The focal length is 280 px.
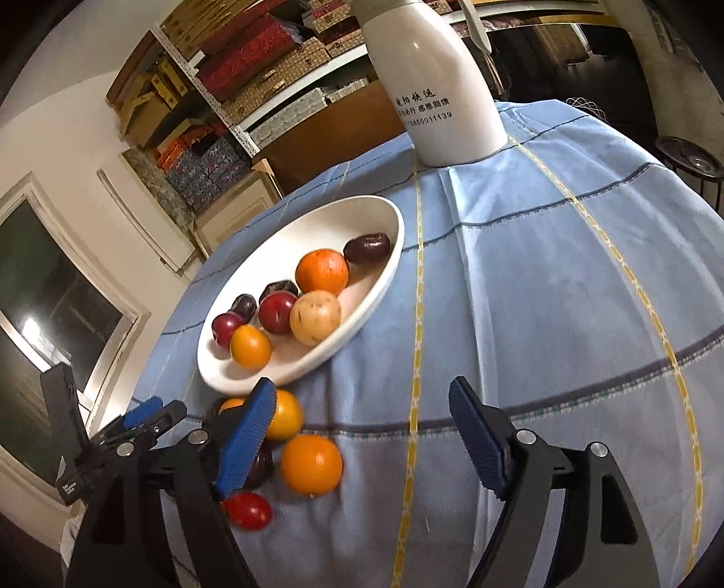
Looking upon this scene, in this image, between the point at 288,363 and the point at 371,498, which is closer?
the point at 371,498

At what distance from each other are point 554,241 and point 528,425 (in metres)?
0.14

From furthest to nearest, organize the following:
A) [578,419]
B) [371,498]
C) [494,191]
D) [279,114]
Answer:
1. [279,114]
2. [494,191]
3. [371,498]
4. [578,419]

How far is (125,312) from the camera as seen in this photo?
1.07 m

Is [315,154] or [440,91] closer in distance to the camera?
[440,91]

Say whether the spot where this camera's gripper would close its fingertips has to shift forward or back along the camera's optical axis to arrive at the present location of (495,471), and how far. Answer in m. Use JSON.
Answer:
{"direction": "back", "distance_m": 0.065}

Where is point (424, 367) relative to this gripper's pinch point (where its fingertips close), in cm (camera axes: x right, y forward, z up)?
(3.7, 4.0, 0.0)

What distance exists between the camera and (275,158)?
111.2 cm

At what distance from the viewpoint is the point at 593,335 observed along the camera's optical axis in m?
0.12

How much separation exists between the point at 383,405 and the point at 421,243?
0.505 feet

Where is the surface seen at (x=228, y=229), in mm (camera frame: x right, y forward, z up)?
(-728, 1329, 417)

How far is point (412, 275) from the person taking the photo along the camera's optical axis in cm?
23.0

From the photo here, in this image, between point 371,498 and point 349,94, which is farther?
point 349,94

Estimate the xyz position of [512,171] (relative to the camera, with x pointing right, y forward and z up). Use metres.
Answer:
(0.168, 0.255, 0.154)

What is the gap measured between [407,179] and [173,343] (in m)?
0.51

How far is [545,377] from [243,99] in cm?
138.1

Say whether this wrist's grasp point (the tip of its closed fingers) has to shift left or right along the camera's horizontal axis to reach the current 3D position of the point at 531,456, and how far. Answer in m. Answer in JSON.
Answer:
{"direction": "right", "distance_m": 0.046}

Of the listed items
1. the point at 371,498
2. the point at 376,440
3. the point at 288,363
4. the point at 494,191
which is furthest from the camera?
the point at 494,191

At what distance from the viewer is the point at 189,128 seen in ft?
3.74

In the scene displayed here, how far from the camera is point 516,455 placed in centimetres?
6.5

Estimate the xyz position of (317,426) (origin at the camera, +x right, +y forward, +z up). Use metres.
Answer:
(-0.032, 0.178, -0.082)

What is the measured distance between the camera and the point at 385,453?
14.3cm

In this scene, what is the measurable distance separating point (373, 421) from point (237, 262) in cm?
47.4

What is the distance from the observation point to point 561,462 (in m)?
0.06

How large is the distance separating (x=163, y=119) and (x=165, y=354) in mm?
1431

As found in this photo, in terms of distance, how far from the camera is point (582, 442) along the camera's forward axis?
0.09m

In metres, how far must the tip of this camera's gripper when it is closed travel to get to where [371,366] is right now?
0.06
